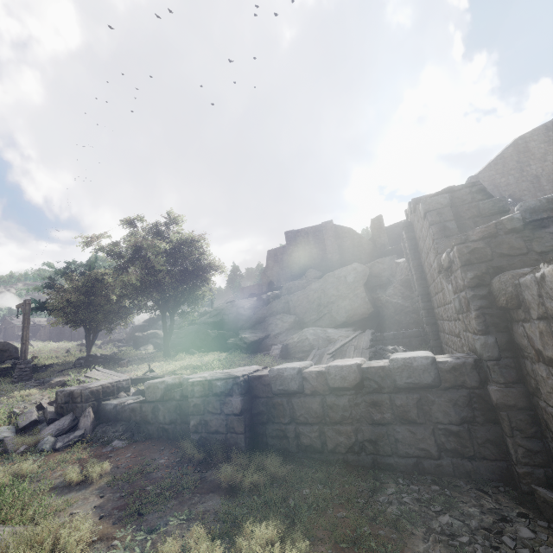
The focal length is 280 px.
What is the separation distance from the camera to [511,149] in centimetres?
2767

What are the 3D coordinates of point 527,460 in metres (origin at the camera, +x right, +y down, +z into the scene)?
(3.19, 2.34, 3.51)

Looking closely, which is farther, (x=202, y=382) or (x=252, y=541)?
(x=202, y=382)

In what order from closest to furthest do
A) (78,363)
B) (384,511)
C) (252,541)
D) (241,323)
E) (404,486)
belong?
(252,541), (384,511), (404,486), (78,363), (241,323)

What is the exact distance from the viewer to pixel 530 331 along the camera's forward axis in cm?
310

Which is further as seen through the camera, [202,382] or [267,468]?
[202,382]

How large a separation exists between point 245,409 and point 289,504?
180cm

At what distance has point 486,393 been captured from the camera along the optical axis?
404cm

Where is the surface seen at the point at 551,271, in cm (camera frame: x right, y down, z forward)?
(239, -4, 240)

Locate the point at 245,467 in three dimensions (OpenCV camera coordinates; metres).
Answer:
(-0.50, 3.12, 4.53)

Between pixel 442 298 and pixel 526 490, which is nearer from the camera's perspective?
pixel 526 490

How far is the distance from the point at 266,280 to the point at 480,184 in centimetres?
4468

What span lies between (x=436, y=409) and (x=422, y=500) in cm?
125

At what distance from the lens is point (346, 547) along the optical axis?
9.70 feet

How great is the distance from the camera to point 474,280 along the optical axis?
400cm

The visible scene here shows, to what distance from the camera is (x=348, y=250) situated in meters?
31.4

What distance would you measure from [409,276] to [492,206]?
36.4 feet

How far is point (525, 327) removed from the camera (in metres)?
3.21

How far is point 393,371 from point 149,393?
5.51m

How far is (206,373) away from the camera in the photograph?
6391mm

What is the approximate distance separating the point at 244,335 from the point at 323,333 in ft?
27.6

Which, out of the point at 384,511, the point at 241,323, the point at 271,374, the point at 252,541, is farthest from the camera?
the point at 241,323

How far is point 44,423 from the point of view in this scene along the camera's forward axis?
6.86 meters
